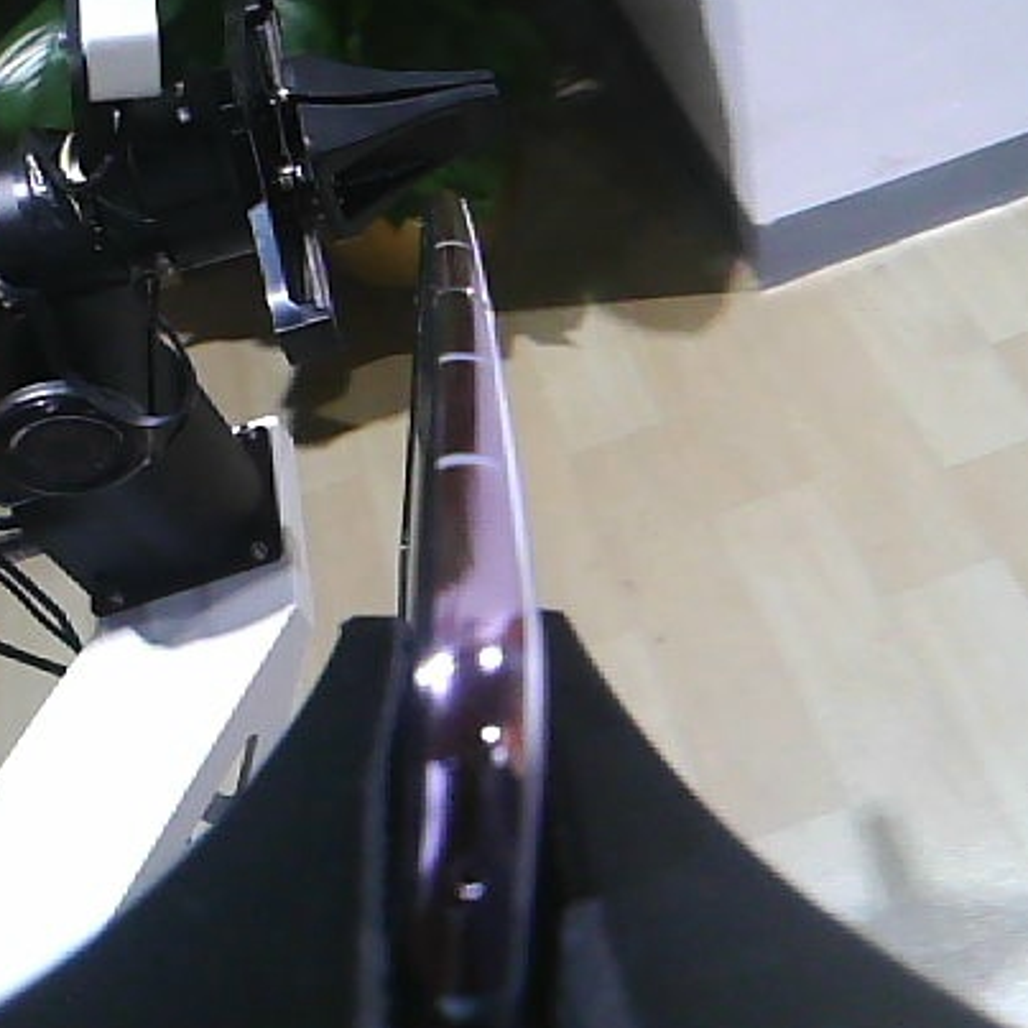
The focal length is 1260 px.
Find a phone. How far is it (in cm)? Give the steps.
Position in the image: (460, 485)
Edges: (397, 620), (542, 629)
Size in the image = sqrt((542 - 397)^2 + (629 - 620)^2) = 145 px
Actual size: about 1.3 cm
Depth = focal length * actual size / size in the image = 1260 * 1.3 / 145 = 11.3 cm
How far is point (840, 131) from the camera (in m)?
1.422
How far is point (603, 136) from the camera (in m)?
1.839
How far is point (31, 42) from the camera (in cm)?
107.1
